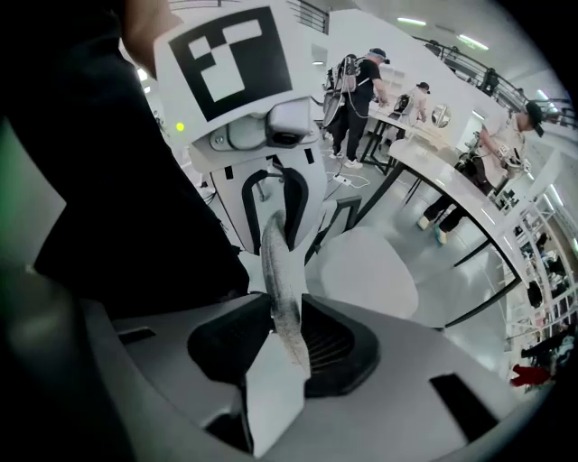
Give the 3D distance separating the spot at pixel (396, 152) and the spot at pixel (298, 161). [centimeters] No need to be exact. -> 69 centimeters
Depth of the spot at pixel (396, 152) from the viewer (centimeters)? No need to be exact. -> 50 centimeters
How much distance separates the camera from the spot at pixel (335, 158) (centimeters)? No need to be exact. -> 197 centimeters
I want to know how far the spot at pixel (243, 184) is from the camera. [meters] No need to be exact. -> 0.12 meters
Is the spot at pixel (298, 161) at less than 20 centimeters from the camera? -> yes
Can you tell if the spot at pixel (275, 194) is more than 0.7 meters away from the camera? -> yes
